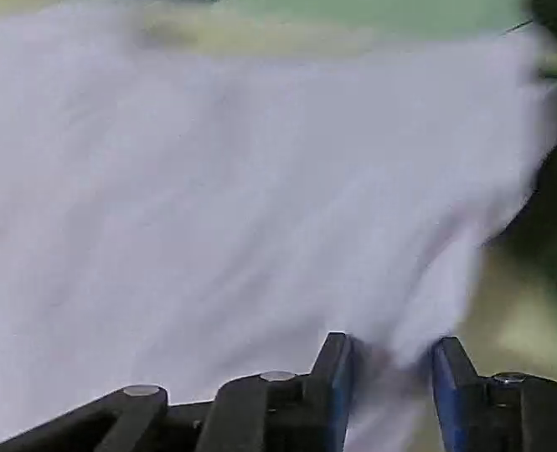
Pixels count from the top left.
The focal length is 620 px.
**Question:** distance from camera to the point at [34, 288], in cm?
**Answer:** 21.8 cm

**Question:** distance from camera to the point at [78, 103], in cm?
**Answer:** 25.8 cm

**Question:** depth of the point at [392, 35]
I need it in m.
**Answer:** 0.280 m

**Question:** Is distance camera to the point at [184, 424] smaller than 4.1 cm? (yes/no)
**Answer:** no

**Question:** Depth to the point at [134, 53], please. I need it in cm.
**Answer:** 26.2 cm

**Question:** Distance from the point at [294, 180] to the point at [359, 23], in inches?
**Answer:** 5.1 in

